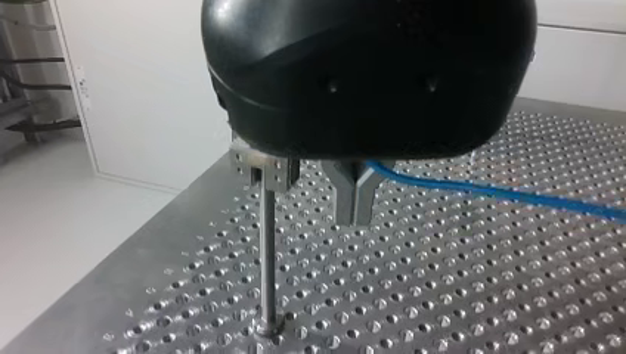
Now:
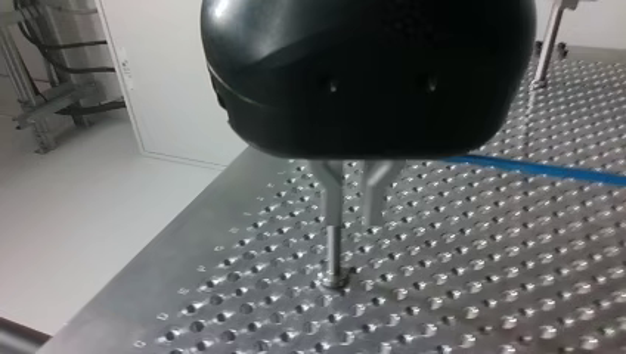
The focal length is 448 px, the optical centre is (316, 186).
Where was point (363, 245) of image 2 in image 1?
[301, 290]
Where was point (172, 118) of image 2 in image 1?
[128, 140]
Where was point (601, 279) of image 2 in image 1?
[529, 329]
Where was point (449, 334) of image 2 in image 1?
out of view
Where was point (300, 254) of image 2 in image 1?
[236, 298]
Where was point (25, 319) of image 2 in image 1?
out of view
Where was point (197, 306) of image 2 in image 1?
[121, 352]
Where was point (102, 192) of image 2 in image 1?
[49, 213]
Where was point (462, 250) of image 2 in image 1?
[400, 296]
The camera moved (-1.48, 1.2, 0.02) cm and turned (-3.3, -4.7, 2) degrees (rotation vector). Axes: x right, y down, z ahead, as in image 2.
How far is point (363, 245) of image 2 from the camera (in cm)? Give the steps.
In image 1: (301, 290)
Lens distortion: small
Without the rotation = (301, 290) rotated by (3.3, 4.7, -2) degrees = (341, 263)
Shift in x = 341 - 363 = -22 px
Pixels from centre = 341 - 316 = 25 px
Depth = (focal length * move right - pixels from centre * move ahead) / shift = (448 * (-1.48) - 25 * 0.02) / (-22) = (-663.04 - 0.5) / (-22) = -663.54 / (-22) = 30.2 cm
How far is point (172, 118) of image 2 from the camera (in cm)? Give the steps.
In image 1: (128, 140)
Lens distortion: small
Without the rotation = (128, 140) rotated by (3.3, 4.7, -2) degrees = (167, 121)
Shift in x = 167 - 172 = -5 px, too small to triangulate
Depth by eye ~ 164.4 cm
